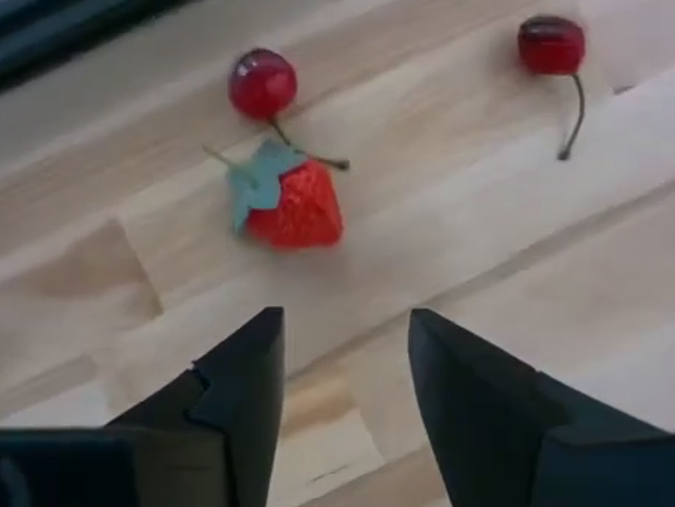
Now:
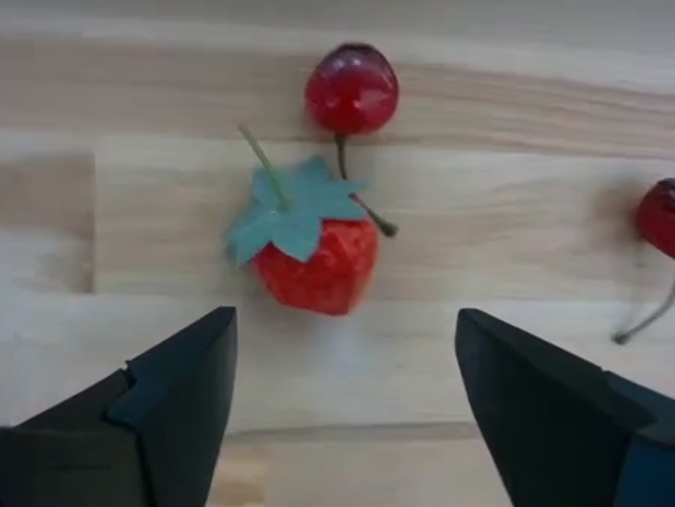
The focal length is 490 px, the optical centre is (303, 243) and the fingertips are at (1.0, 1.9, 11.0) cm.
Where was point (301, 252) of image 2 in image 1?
[271, 203]
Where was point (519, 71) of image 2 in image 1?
[377, 4]
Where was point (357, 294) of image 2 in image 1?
[337, 219]
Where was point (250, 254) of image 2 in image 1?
[241, 223]
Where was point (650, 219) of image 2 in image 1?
[528, 56]
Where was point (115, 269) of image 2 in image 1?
[170, 288]
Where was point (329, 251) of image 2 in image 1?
[292, 194]
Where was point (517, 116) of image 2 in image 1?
[394, 36]
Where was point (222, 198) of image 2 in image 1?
[218, 202]
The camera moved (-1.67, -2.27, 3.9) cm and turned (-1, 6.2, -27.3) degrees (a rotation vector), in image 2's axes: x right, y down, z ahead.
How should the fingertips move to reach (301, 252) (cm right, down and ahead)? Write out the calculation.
Match in image 1: (271, 203)
Lens distortion: small
With the camera's turn undone = (271, 203) rotated by (1, -6.2, 27.3) degrees = (243, 171)
Shift in y = 171 - 252 = -81 px
Pixels from centre = 171 - 243 = -72 px
Depth = (focal length · move down - pixels from centre · move ahead) / shift = (490 · (-2.27) - (-72) · 3.9) / (-81) = (-1112.3 - (-280.8)) / (-81) = -831.5 / (-81) = 10.3 cm
Right of the camera = (x - centre x) · depth / focal length = (301 - 303) · 10.3 / 490 = 0.0 cm
Down from the camera = (y - centre y) · depth / focal length = (252 - 243) · 10.3 / 490 = 0.2 cm
From the fingertips = (right, down, depth) - fingertips = (0.0, 0.2, 10.3) - (1.0, 1.9, 11.0) = (-1.0, -1.7, -0.7) cm
Between the fingers? no
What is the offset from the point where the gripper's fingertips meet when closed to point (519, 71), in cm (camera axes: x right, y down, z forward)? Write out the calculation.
Match in image 1: (377, 4)
Lens distortion: small
With the camera's turn undone = (377, 4) rotated by (1, -6.2, 27.3) degrees = (427, 47)
Shift in x = 427 - 519 = -92 px
Pixels from centre = 427 - 303 = 124 px
Depth = (focal length · move right - pixels from centre · move ahead) / shift = (490 · (-1.67) - 124 · 3.9) / (-92) = (-818.3 - 483.6) / (-92) = -1301.9 / (-92) = 14.2 cm
Right of the camera = (x - centre x) · depth / focal length = (519 - 303) · 14.2 / 490 = 6.3 cm
Down from the camera = (y - centre y) · depth / focal length = (71 - 243) · 14.2 / 490 = -5.0 cm
From the fingertips = (right, down, depth) - fingertips = (6.3, -5.0, 14.2) - (1.0, 1.9, 11.0) = (5.3, -6.9, 3.2) cm
Between the fingers? no
